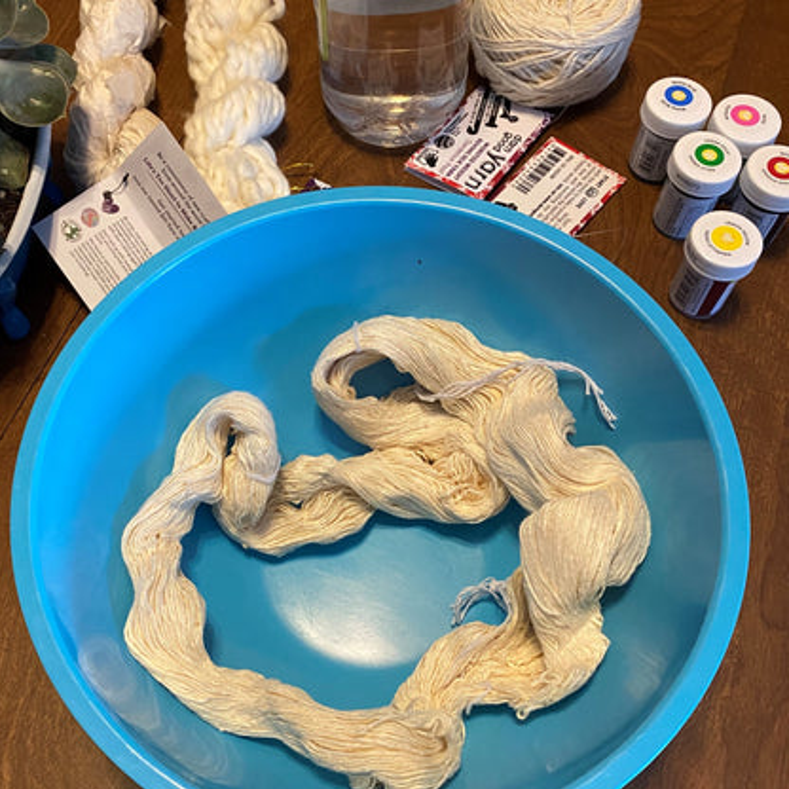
Prompt: Estimate the bottle cap at (704, 164)'s real width, not how big it looks in the image. (in inches)
Response: That'd be about 1.3 in.

Prompt: What's the overall length of the dye bottle at (746, 126) in inches?
Response: Probably 2.0 in.

Prompt: the dye bottle at (746, 126) how wide
(in inches)
Response: Maybe 1.2 in.

Prompt: width check, the loose skein of yarn at (399, 475) vs 5 in: is it wider
Response: Yes.

